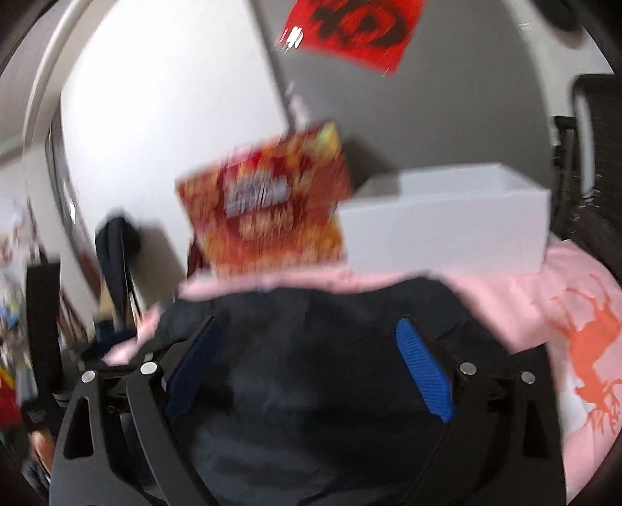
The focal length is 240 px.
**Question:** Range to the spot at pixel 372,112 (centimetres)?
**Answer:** Around 50.7 centimetres.

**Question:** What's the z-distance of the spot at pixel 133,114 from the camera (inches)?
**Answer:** The camera is 25.3 inches from the spot at pixel 133,114.

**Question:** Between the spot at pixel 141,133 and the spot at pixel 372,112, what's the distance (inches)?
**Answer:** My estimate is 32.7 inches.

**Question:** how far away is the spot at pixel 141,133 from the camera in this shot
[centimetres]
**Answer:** Roughly 67.2 centimetres.

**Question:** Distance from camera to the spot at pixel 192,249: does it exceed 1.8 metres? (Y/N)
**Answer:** N

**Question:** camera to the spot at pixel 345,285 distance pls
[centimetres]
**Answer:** It's 42.0 centimetres away.

